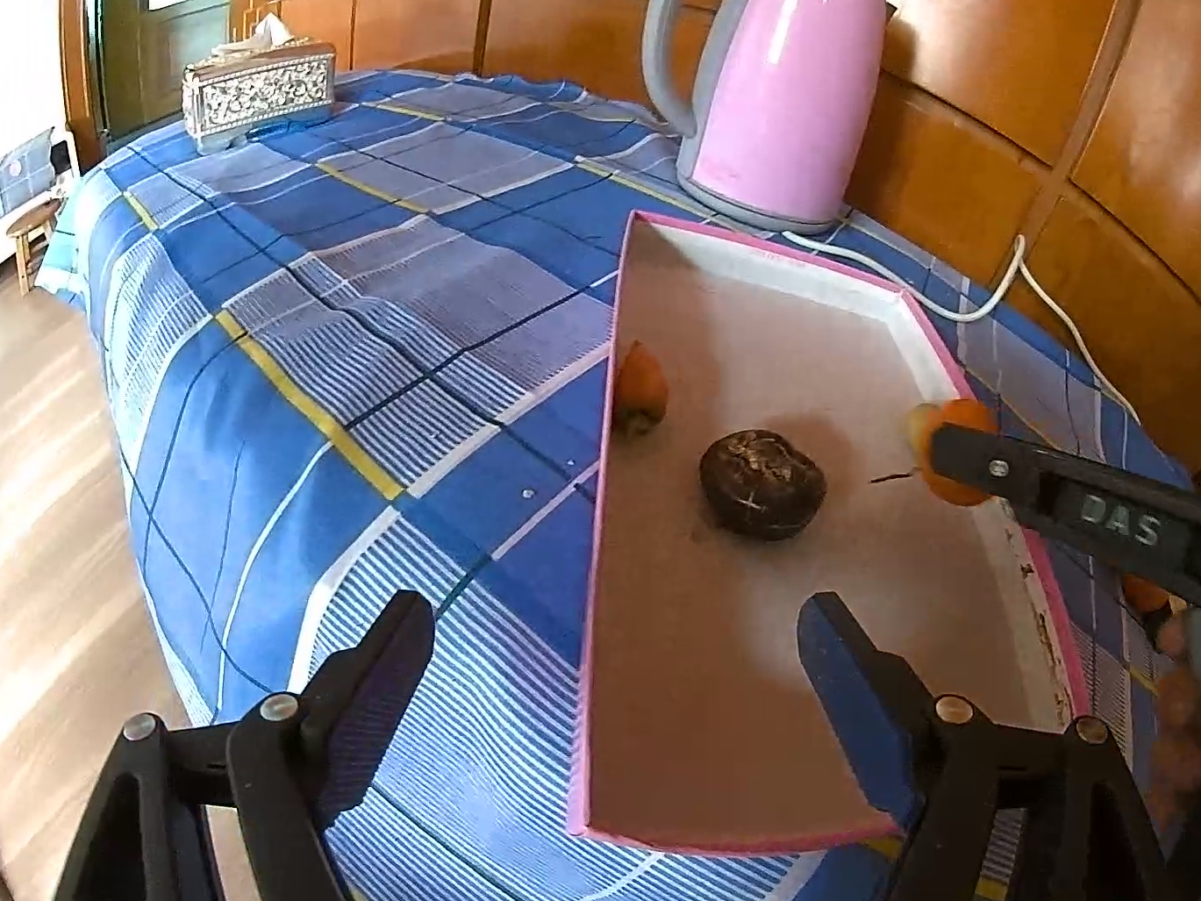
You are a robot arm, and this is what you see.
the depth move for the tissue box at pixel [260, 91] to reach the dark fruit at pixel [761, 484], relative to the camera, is closer
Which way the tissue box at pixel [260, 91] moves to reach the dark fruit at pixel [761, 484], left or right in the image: right.
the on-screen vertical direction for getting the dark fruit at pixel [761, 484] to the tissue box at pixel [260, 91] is up
